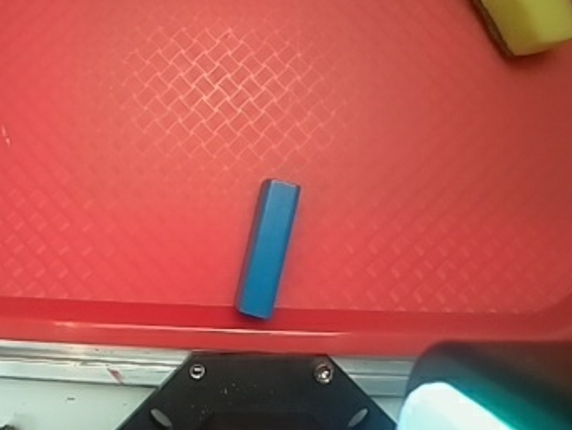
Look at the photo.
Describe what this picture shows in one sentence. A blue rectangular block lies on a red textured tray, with part of a yellow object in the top right corner and dark gripper parts along the bottom edge.
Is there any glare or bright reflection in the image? Yes, light reflects off the textured red surface, and there is a bright glowing patch at the bottom right.
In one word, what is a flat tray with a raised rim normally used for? Carrying
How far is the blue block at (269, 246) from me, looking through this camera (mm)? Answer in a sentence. Looking through the camera, the blue block at (269, 246) is about 255 mm away.
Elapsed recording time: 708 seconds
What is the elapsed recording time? 708 seconds
